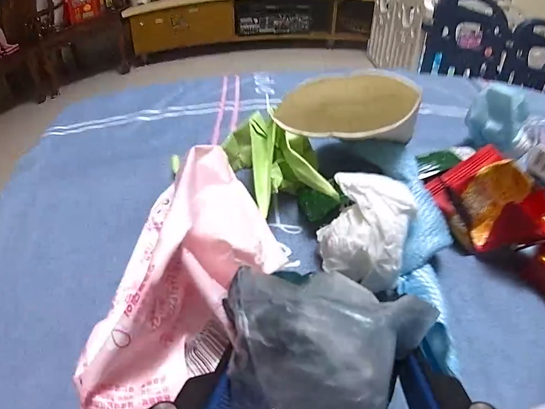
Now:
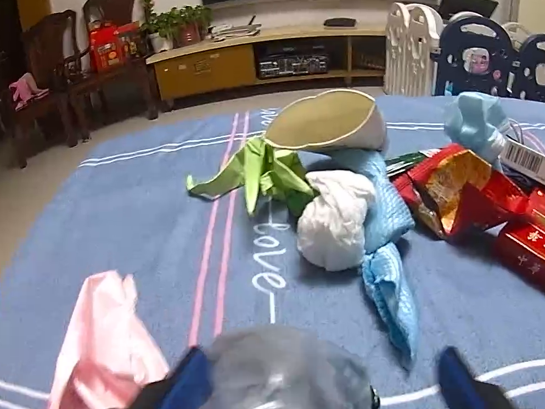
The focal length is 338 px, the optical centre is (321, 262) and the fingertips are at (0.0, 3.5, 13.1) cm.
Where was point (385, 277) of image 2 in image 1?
[426, 309]
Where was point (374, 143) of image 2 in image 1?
[405, 137]
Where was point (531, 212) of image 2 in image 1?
out of view
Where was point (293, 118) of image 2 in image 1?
[311, 99]
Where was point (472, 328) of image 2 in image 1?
[508, 363]
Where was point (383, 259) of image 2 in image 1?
[421, 286]
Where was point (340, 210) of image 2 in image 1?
[382, 231]
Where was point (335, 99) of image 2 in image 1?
[366, 84]
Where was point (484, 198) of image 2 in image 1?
[522, 217]
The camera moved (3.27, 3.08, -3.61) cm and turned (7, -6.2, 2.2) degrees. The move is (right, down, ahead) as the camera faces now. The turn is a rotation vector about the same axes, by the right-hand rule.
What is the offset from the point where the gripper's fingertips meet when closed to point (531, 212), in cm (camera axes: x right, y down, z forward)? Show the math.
In image 1: out of view, so can't triangulate
Depth by eye ≈ 21.0 cm
Right of the camera ≈ 15.3 cm
Down from the camera ≈ -3.7 cm
From the fingertips = (right, down, depth) - fingertips = (15.3, -3.7, 21.0) - (0.0, 3.5, 13.1) = (15.3, -7.2, 7.9) cm
Is that point where the fingertips would close? no
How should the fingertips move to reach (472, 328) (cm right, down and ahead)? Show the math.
In image 1: (508, 363)
Lens distortion: too large to triangulate
Depth by eye ≈ 17.0 cm
Right of the camera ≈ 8.3 cm
Down from the camera ≈ 3.6 cm
From the fingertips = (right, down, depth) - fingertips = (8.3, 3.6, 17.0) - (0.0, 3.5, 13.1) = (8.3, 0.1, 3.9) cm
Is that point where the fingertips would close? no
